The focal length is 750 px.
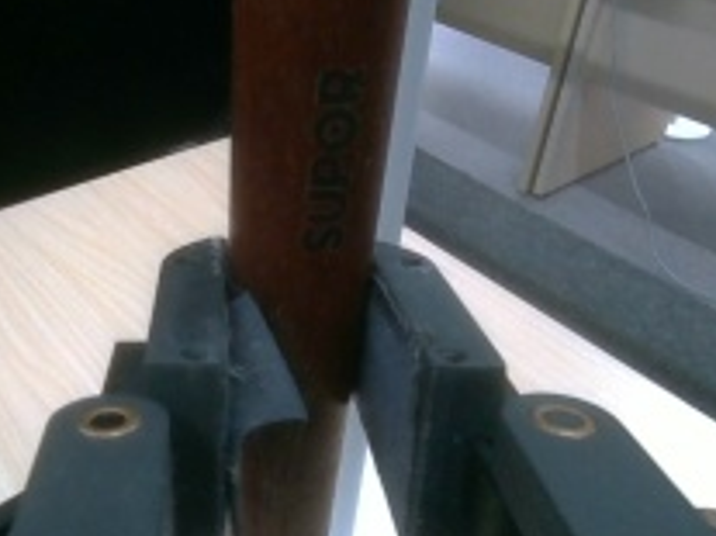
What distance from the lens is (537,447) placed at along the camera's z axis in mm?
73

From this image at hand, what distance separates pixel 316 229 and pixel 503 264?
1778 millimetres

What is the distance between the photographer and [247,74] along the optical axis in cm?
8.3

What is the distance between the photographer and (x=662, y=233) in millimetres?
2014

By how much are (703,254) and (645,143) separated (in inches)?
17.77

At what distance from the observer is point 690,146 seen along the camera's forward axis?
2.396 meters

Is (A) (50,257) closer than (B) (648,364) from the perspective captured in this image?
Yes

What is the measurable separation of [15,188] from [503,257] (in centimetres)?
116.7

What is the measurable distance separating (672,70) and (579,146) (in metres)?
0.366

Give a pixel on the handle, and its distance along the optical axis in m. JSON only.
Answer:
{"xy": [326, 181], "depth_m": 0.087}

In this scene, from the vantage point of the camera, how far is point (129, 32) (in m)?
1.132

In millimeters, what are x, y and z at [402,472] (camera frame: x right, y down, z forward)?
(4, 22, 84)

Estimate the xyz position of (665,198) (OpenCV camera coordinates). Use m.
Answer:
(0.790, -0.184, 2.146)

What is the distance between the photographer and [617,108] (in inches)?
81.59

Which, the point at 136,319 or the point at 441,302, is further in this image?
the point at 136,319

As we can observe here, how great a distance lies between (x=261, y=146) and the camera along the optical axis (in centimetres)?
8.5

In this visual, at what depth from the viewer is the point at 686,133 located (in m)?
2.475
